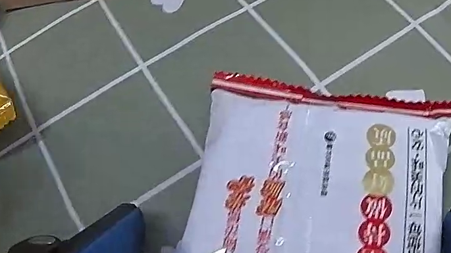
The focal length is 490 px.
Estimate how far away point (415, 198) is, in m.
0.14
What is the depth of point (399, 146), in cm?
15.1
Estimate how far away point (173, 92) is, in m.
0.18
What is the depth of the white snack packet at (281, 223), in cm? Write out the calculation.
Physical size ~ 7.4 cm
Endpoints: (191, 212), (440, 244)
Apparent size = sqrt((440 - 191)**2 + (244 - 212)**2) = 251 px
Distance from the camera = focal length * physical size / apparent size = 490 * 7.4 / 251 = 14.4 cm
